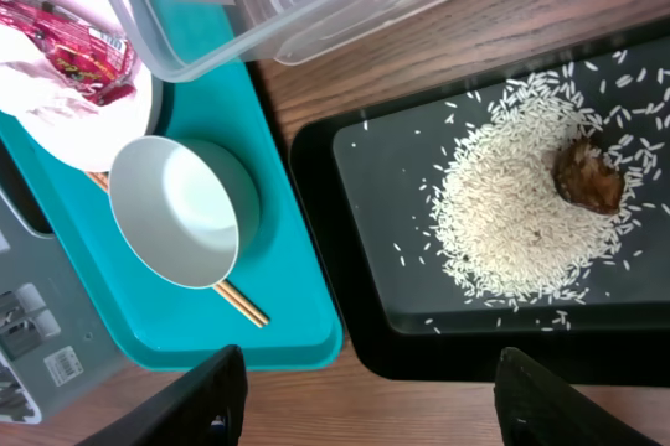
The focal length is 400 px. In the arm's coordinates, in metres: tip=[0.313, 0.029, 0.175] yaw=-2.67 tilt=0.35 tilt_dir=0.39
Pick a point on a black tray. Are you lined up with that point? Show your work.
Black tray: pixel (643, 341)
Going straight down, the gripper lands at: (469, 172)
Offset right in the image: about 0.116 m
Offset up in the image: about -0.094 m
Image right, in the arm's axes = (cos(yaw), sin(yaw)) = (cos(-2.67), sin(-2.67)) = (-0.891, -0.454)
Image up, in the arm's axes = (-sin(yaw), cos(yaw)) = (0.454, -0.891)
Move = offset right * image right + offset up * image up = 0.116 * (-0.891, -0.454) + (-0.094) * (0.454, -0.891) = (-0.146, 0.031) m
New position = tip + move = (0.313, 0.029) + (-0.146, 0.031) = (0.167, 0.060) m
Length of the move = sqrt((-0.146)^2 + 0.031^2) = 0.149 m
Lined up (within 0.02 m)? 0.149 >= 0.02, so no
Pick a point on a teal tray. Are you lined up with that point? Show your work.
Teal tray: pixel (171, 322)
Going straight down, the gripper lands at: (469, 172)
Offset right in the image: about -0.289 m
Offset up in the image: about -0.196 m
Image right, in the arm's axes = (cos(yaw), sin(yaw)) = (cos(-2.67), sin(-2.67)) = (-0.891, -0.454)
Image up, in the arm's axes = (-sin(yaw), cos(yaw)) = (0.454, -0.891)
Move = offset right * image right + offset up * image up = -0.289 * (-0.891, -0.454) + (-0.196) * (0.454, -0.891) = (0.169, 0.306) m
New position = tip + move = (0.313, 0.029) + (0.169, 0.306) = (0.482, 0.335) m
Length of the move = sqrt(0.169^2 + 0.306^2) = 0.350 m
Lined up (within 0.02 m)? 0.350 >= 0.02, so no
